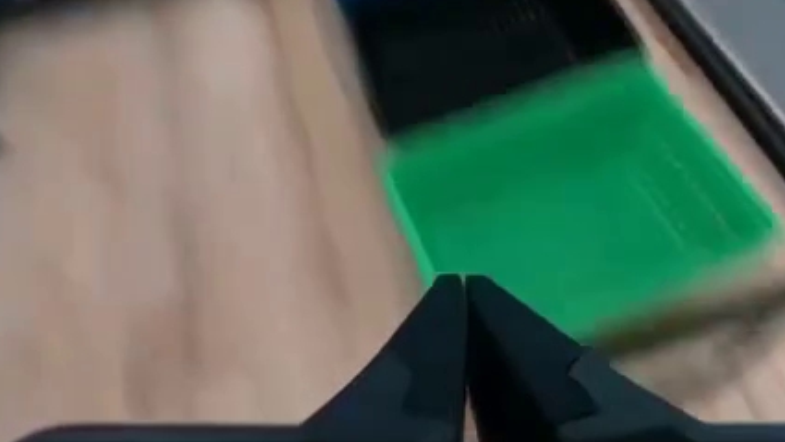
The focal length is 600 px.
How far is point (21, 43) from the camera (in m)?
0.65
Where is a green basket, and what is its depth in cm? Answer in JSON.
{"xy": [571, 193], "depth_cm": 33.9}
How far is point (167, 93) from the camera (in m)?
0.60
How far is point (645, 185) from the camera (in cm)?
32.4
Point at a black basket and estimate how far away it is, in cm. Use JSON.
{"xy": [468, 34], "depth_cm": 42.0}
